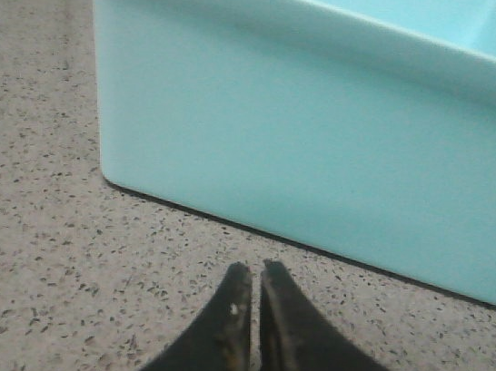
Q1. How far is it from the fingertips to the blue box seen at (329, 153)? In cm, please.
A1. 7.5

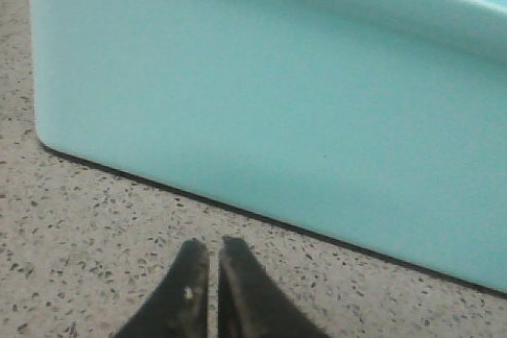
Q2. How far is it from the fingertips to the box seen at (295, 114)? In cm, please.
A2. 7.5

